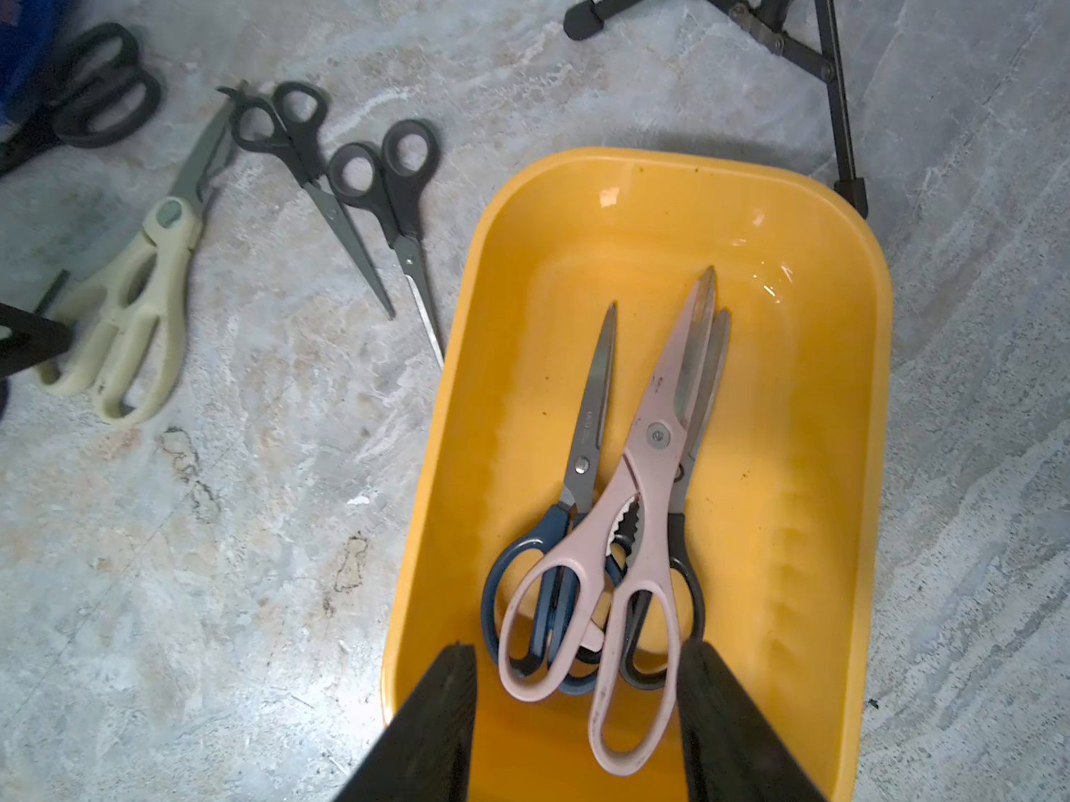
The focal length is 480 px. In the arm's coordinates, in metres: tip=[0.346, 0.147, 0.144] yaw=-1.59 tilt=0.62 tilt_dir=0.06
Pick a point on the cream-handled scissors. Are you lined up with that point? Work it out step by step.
Cream-handled scissors: pixel (128, 306)
Going straight down, the gripper lands at: (584, 569)
Gap right in the image ≈ -0.256 m
Gap up in the image ≈ 0.122 m
Image right, in the arm's axes = (cos(yaw), sin(yaw)) = (cos(-1.59), sin(-1.59)) = (-0.019, -1.000)
Image up, in the arm's axes = (-sin(yaw), cos(yaw)) = (1.000, -0.019)
Move = gap right * image right + gap up * image up = -0.256 * (-0.019, -1.000) + 0.122 * (1.000, -0.019) = (0.127, 0.254) m
Goal = tip + move = (0.346, 0.147) + (0.127, 0.254) = (0.473, 0.401) m
Length of the move = sqrt(0.127^2 + 0.254^2) = 0.284 m
Lined up (within 0.02 m)? 0.284 >= 0.02, so no
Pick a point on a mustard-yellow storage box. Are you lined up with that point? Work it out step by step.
Mustard-yellow storage box: pixel (612, 166)
Going straight down, the gripper lands at: (584, 569)
Gap right in the image ≈ 0.012 m
Gap up in the image ≈ 0.154 m
Image right, in the arm's axes = (cos(yaw), sin(yaw)) = (cos(-1.59), sin(-1.59)) = (-0.019, -1.000)
Image up, in the arm's axes = (-sin(yaw), cos(yaw)) = (1.000, -0.019)
Move = gap right * image right + gap up * image up = 0.012 * (-0.019, -1.000) + 0.154 * (1.000, -0.019) = (0.154, -0.015) m
Goal = tip + move = (0.346, 0.147) + (0.154, -0.015) = (0.500, 0.132) m
Length of the move = sqrt(0.154^2 + (-0.015)^2) = 0.155 m
Lined up (within 0.02 m)? 0.155 >= 0.02, so no
